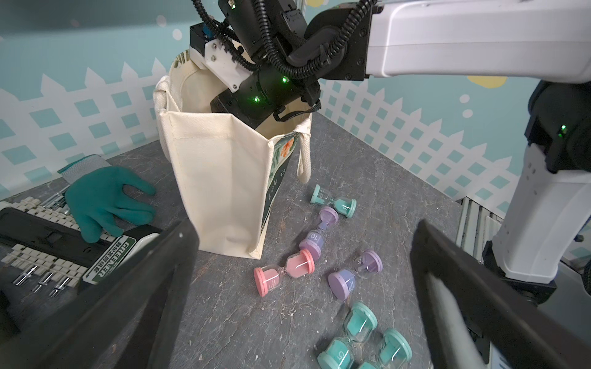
Query: Camera-to-point (349, 271) range (millimetres)?
Result: 399 mm
Query: What distance is the canvas bag at (220, 178) from the camera at (millimetres)?
Result: 251 mm
Query: How far away does point (159, 49) sit from the point where this was shot (millimetres)?
Result: 456 mm
Query: How far are point (349, 317) and the canvas bag at (220, 178) from each other (millimetres)?
Result: 306 mm
Query: How far are point (414, 314) and point (420, 172) from each other (millimetres)?
Result: 410 mm
